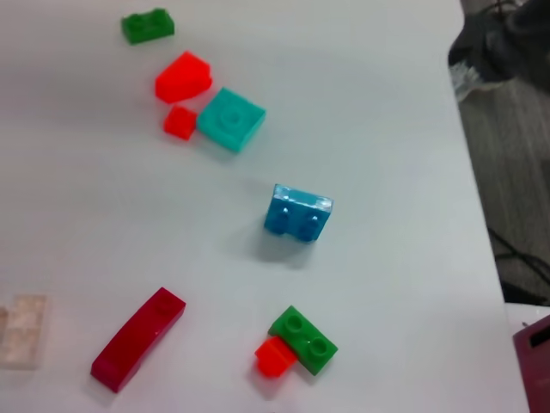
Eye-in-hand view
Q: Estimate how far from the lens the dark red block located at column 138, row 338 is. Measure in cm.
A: 23.9
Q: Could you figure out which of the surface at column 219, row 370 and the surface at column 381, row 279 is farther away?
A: surface at column 381, row 279
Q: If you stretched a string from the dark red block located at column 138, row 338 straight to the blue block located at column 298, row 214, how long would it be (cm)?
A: 10.0
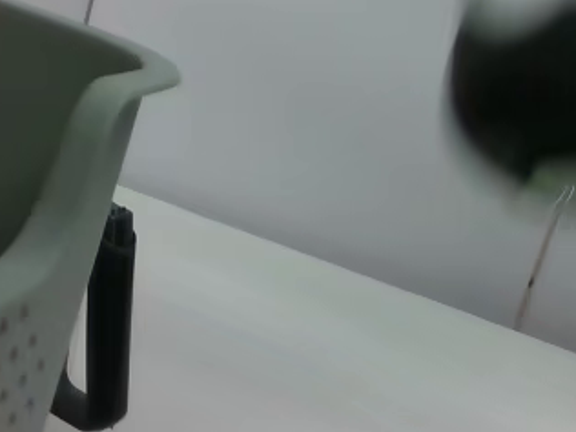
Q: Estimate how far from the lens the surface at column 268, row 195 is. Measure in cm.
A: 86.2
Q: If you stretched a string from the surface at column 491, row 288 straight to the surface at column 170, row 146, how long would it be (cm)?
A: 27.1
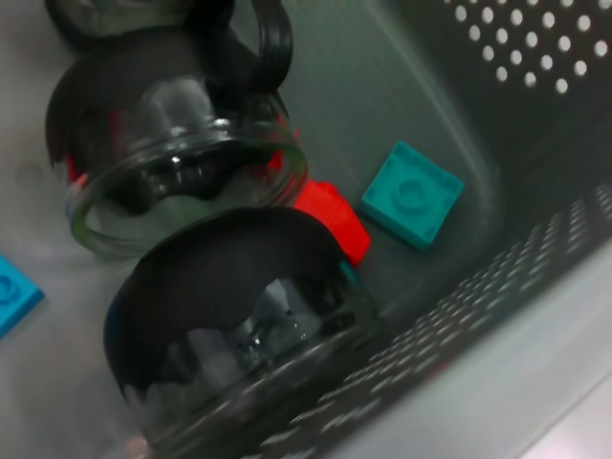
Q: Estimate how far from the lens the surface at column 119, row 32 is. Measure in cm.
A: 20.9
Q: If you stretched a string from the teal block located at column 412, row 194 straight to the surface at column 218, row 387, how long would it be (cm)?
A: 12.8
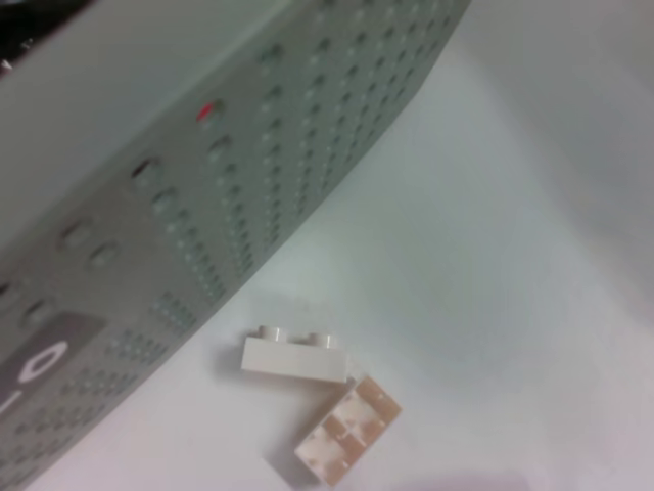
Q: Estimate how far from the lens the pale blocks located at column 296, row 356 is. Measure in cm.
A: 18.7
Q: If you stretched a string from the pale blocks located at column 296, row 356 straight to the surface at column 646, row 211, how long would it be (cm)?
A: 13.3
